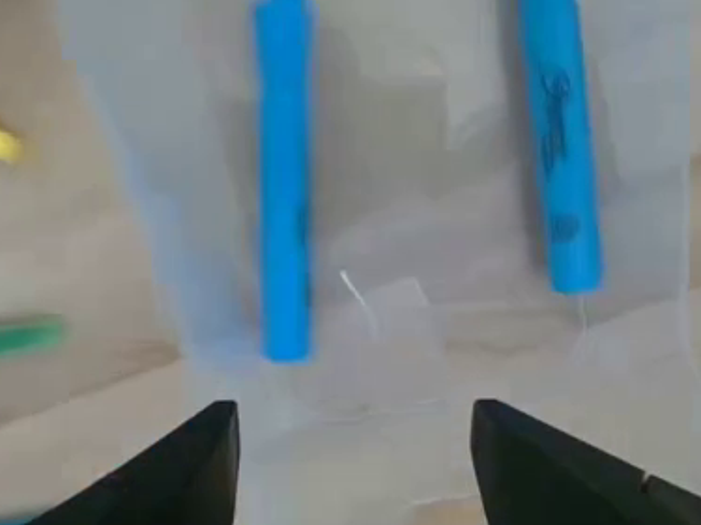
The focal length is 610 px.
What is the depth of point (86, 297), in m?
0.229
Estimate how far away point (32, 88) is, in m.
0.199
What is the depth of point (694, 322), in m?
0.236
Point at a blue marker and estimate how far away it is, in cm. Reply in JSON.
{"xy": [552, 34], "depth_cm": 18.0}
